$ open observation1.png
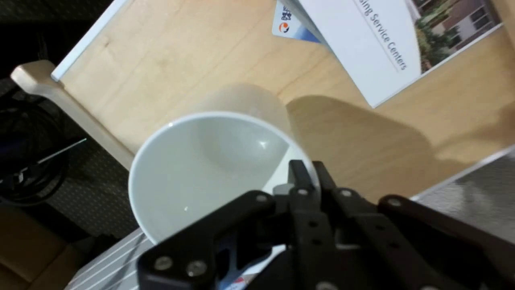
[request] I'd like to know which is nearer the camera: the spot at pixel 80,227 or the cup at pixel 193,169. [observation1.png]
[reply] The cup at pixel 193,169
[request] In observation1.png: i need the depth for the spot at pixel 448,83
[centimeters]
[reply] Approximately 27.2 centimeters
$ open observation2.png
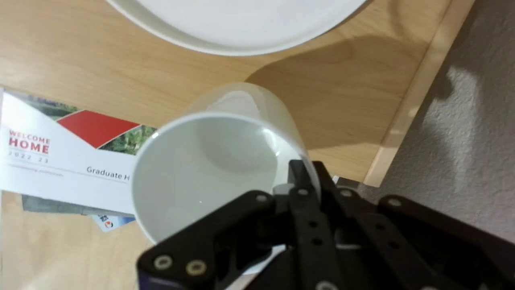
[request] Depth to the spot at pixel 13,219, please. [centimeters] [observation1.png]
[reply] Approximately 118.1 centimeters
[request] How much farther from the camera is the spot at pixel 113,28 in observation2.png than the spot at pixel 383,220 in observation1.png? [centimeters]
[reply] 12.5 centimeters
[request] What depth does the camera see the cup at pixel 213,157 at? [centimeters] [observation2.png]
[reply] Approximately 22.0 centimeters
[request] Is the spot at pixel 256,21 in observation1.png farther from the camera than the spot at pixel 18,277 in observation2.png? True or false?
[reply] False
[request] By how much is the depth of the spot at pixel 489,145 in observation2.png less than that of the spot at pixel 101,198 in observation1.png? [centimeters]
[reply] 93.1 centimeters
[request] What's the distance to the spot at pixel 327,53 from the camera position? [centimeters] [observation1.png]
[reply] Approximately 26.9 centimeters
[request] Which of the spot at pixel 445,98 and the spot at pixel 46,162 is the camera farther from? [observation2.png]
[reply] The spot at pixel 445,98
